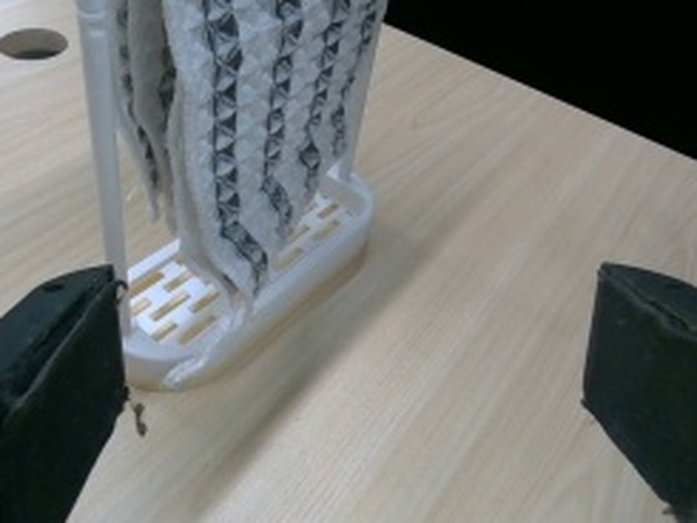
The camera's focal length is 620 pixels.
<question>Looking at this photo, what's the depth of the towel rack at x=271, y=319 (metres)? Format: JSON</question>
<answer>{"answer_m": 0.288}</answer>
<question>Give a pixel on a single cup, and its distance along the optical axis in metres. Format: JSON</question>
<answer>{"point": null, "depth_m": null}</answer>
